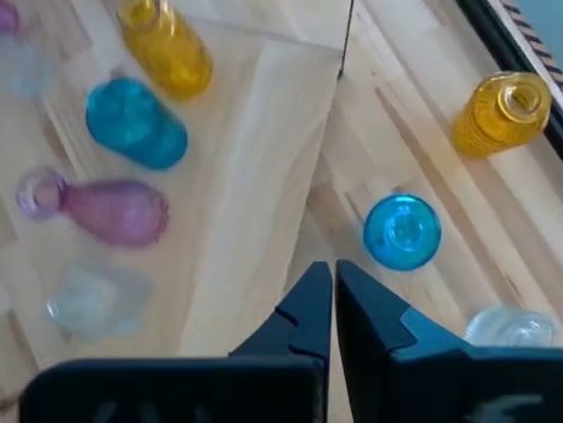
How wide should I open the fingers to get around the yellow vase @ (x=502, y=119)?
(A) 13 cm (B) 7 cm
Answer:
B
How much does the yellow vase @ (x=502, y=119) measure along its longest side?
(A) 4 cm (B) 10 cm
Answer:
B
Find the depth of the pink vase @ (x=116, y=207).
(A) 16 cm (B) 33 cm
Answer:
B
